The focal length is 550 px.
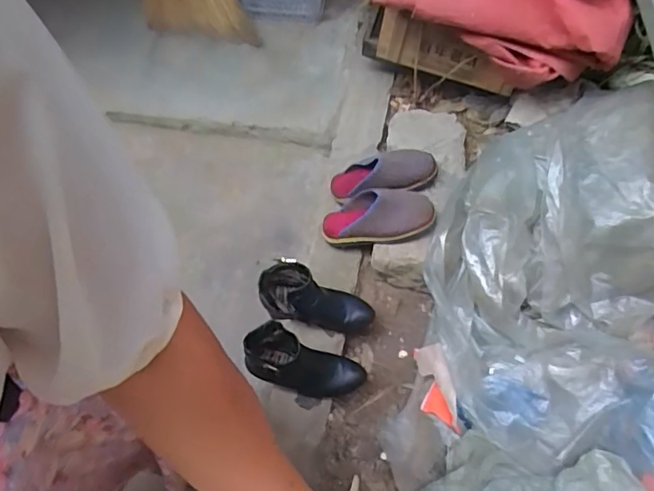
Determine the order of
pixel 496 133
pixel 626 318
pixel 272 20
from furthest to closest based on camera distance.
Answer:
pixel 272 20 → pixel 496 133 → pixel 626 318

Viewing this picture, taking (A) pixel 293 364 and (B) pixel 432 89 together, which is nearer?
(A) pixel 293 364

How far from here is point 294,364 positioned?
104.3cm

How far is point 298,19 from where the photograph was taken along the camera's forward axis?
1.709 meters

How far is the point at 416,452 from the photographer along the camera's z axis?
1063 mm

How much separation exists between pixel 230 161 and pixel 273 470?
48.92 inches

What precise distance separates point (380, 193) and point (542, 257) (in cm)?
36.1

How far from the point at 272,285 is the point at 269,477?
0.717 metres

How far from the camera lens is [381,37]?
1300 millimetres

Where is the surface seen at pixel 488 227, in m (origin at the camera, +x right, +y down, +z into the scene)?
(0.333, -0.037, 1.139)

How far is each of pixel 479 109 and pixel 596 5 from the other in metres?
0.351

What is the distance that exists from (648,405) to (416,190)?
60.9cm

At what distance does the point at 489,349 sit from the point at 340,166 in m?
0.568

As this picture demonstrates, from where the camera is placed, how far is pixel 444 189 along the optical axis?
124.5 cm

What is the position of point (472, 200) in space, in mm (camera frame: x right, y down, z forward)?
(325, -101, 1227)

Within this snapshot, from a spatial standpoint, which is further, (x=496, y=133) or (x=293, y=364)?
(x=496, y=133)

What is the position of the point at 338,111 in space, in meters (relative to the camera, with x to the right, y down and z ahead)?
(0.031, -0.357, 1.466)

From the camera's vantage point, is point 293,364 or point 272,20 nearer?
point 293,364

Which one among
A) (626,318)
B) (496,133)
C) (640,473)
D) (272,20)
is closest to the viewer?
(640,473)

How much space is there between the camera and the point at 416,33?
1.228m

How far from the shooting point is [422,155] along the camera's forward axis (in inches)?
47.99

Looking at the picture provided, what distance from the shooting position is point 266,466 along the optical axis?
1.216ft

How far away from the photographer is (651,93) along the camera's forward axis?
117.4cm
